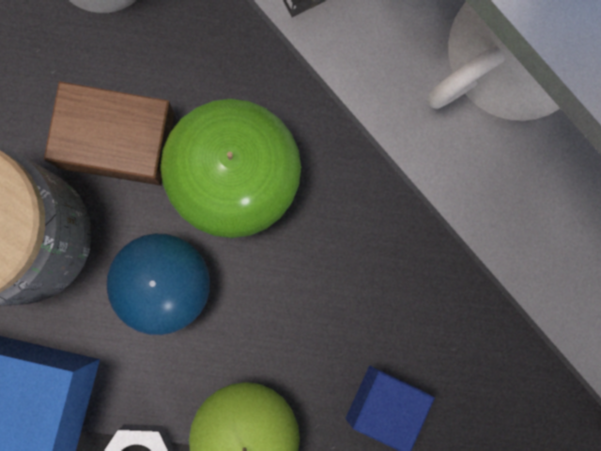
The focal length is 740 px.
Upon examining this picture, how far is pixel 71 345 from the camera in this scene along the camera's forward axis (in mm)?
437

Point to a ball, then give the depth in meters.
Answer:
(158, 284), 0.388 meters

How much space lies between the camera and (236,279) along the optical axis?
17.62 inches

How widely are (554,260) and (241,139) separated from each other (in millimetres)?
206

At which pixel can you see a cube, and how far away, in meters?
[389, 410], 0.413 meters

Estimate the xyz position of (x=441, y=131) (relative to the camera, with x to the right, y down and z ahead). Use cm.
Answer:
(8.6, -5.7, 45.1)

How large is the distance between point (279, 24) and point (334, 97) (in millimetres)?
55

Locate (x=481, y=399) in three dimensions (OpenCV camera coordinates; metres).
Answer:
(0.110, 0.106, 0.453)

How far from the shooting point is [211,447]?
38.8 centimetres

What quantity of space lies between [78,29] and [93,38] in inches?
0.42

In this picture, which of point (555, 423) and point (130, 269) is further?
point (555, 423)

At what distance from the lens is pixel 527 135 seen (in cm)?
45.5

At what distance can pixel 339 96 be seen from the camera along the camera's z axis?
44.8 cm

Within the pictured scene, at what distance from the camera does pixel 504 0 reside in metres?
0.23

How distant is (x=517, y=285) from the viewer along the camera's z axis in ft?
1.47

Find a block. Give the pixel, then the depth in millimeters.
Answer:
[109, 133], 415 millimeters

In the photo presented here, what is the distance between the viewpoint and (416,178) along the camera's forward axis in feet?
1.47

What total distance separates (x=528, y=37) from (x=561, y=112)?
241mm
